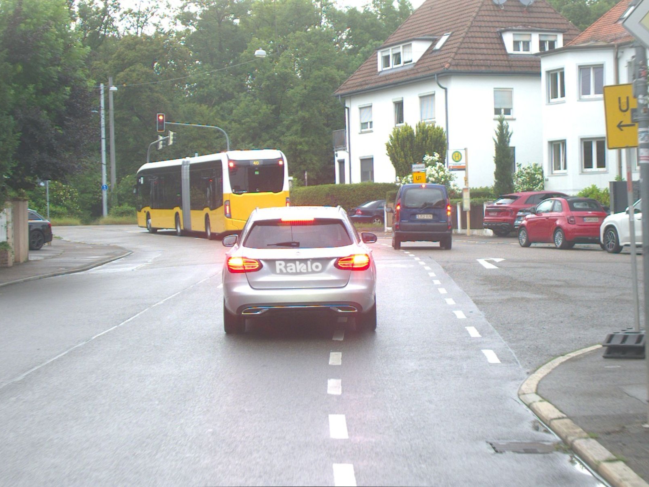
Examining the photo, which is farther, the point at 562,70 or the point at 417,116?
the point at 417,116

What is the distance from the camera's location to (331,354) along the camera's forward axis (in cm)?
1485

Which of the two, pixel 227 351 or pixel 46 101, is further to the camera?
pixel 46 101

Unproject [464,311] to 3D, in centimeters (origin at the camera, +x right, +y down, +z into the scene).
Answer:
(193, 93, 1922)

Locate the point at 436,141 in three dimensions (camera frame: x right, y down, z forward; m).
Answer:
(4.97, -4.49, 61.55)

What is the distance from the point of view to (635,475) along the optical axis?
8121 mm

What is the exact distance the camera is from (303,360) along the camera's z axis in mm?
14217

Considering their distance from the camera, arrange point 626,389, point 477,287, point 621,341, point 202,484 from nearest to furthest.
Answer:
point 202,484 → point 626,389 → point 621,341 → point 477,287

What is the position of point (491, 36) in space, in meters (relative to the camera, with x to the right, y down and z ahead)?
(8.35, -10.27, 69.52)

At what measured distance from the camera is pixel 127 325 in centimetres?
1800

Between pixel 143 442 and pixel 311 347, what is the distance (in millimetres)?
6051

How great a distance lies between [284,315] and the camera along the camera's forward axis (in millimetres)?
14900

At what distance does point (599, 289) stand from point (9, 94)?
1648cm

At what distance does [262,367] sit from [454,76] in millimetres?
54937

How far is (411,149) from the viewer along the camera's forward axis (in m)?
61.4

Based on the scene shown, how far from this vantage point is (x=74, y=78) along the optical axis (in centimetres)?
3750

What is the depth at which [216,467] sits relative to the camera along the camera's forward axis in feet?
28.1

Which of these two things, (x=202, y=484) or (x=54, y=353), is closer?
(x=202, y=484)

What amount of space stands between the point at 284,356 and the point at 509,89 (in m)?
56.0

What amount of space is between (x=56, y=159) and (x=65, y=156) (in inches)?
51.1

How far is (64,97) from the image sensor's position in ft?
120

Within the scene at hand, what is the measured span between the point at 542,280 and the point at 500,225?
1046 inches

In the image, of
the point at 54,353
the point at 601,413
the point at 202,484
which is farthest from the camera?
the point at 54,353
